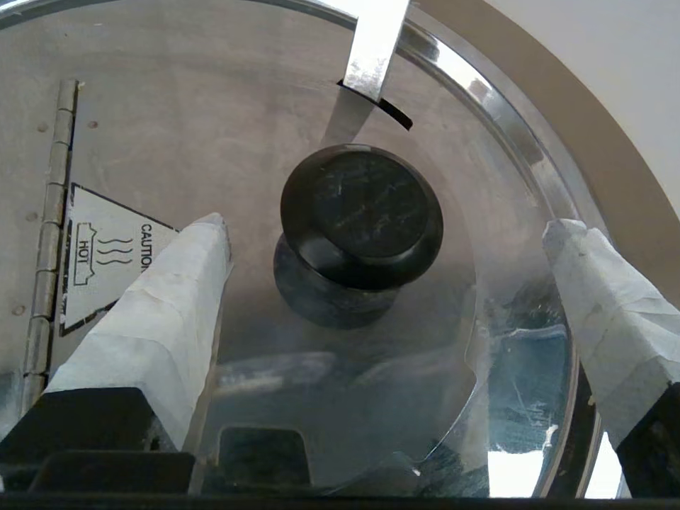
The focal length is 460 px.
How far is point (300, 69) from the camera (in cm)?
18.8
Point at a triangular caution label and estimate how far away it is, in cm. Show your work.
Pixel: (106, 263)
Opposite edges: (65, 335), (125, 206)
Apparent span = sqrt((125 - 65)^2 + (335 - 206)^2) = 142 px
Actual span ≈ 4.6 cm
Depth = focal length * actual span / apparent span = 460 * 4.6 / 142 = 14.9 cm
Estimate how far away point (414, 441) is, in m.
0.146
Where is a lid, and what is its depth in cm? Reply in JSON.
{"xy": [178, 127], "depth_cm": 17.2}
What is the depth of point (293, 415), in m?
0.142
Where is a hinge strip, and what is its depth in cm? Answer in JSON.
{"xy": [47, 212], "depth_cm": 14.8}
